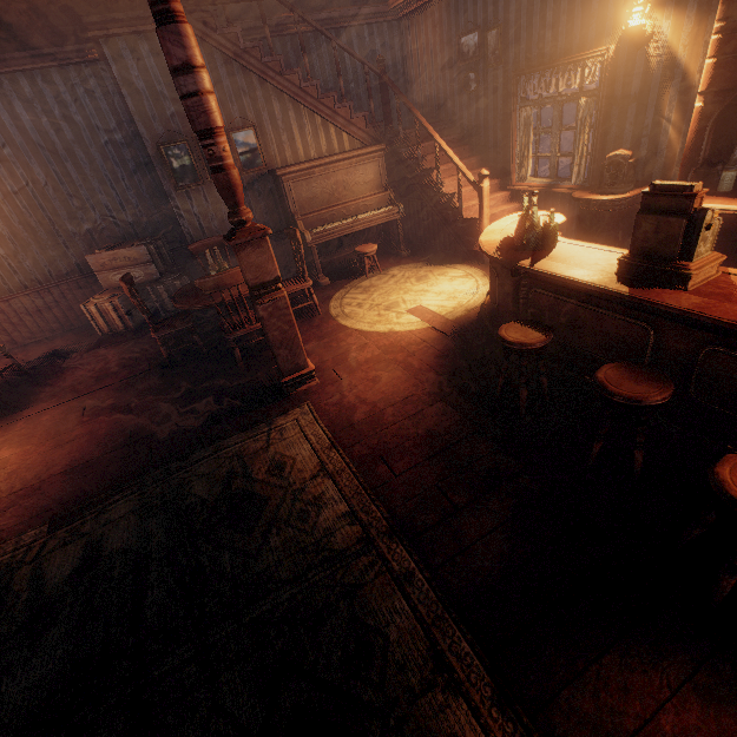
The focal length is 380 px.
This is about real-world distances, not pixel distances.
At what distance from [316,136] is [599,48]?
4200mm

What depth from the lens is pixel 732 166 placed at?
3.70m

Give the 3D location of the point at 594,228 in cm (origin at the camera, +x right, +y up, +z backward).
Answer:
(287, 178, -476)

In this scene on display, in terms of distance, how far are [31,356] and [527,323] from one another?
7696 mm

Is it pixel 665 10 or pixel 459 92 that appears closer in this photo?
pixel 665 10

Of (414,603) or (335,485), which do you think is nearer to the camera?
(414,603)

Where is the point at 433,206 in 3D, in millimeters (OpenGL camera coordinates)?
(1154, 2864, -6667)

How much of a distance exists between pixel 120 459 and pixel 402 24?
907 centimetres

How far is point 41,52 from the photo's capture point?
216 inches

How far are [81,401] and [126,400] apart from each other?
27.5 inches

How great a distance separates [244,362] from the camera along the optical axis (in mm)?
4812

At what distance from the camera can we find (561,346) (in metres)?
3.37

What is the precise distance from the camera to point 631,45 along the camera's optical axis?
436 cm

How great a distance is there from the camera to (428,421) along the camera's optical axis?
10.9 ft

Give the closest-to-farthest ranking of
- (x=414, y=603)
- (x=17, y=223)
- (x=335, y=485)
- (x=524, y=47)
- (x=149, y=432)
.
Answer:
(x=414, y=603), (x=335, y=485), (x=149, y=432), (x=524, y=47), (x=17, y=223)

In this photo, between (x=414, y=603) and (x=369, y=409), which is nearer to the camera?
(x=414, y=603)

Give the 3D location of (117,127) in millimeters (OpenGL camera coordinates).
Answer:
(-4180, 4006, -6264)

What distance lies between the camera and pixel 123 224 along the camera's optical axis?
270 inches

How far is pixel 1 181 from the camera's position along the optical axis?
5.92 m

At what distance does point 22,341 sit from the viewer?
688 centimetres

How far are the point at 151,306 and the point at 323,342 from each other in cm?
402

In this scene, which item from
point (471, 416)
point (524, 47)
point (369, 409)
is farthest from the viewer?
point (524, 47)

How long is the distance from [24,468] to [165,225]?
5.01 meters
